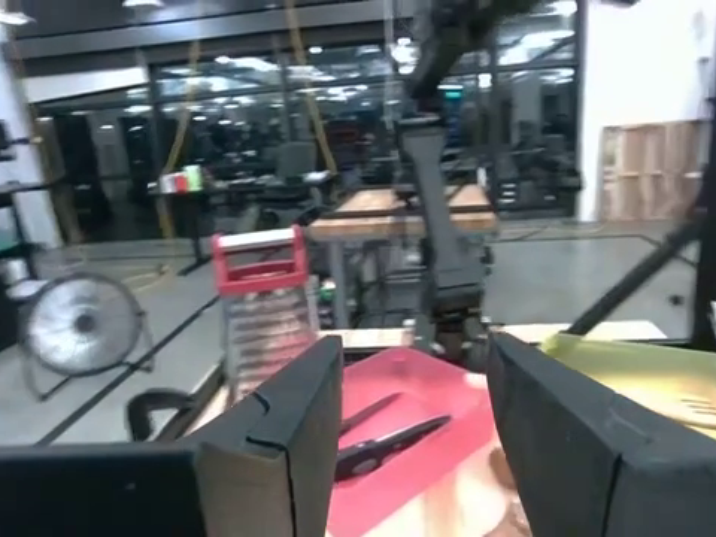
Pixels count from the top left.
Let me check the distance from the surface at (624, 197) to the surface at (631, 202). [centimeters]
I'd say 8.7 centimeters.

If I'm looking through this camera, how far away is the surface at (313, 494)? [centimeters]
Estimated at 7.4 centimeters.

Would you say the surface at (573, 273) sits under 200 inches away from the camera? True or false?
true

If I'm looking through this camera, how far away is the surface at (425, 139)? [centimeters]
Around 68.6 centimeters.

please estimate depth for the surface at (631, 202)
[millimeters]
The surface at (631, 202) sits about 4723 millimeters away.

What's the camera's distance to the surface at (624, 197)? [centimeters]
473.0 centimeters, roughly.

